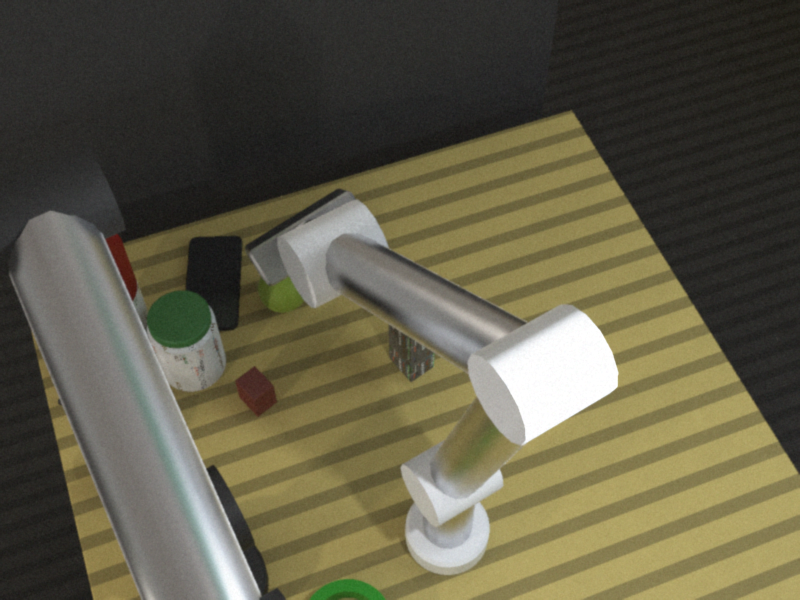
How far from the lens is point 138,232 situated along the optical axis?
1749 mm

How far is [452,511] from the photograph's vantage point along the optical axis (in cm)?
116.6

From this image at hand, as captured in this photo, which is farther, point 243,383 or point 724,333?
point 724,333

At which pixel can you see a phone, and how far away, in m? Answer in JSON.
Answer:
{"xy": [217, 276], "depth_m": 1.546}

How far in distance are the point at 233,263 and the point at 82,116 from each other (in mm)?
287

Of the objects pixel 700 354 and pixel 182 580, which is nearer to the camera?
pixel 182 580

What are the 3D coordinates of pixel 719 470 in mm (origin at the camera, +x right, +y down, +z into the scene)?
(404, 216, 1391)

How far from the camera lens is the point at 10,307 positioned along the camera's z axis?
90.14 inches

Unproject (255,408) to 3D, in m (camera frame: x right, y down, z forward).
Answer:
(-0.186, 0.140, 1.415)

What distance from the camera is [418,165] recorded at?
1.664 meters

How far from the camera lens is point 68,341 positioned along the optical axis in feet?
2.508

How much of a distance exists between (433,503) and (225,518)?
0.426m

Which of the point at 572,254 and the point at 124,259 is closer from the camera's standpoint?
the point at 124,259

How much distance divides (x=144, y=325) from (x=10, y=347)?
95.7 cm

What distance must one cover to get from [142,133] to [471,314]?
34.10 inches

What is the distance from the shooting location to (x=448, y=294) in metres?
0.898

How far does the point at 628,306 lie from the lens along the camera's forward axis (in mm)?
1525

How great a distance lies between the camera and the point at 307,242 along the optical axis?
102.3 cm
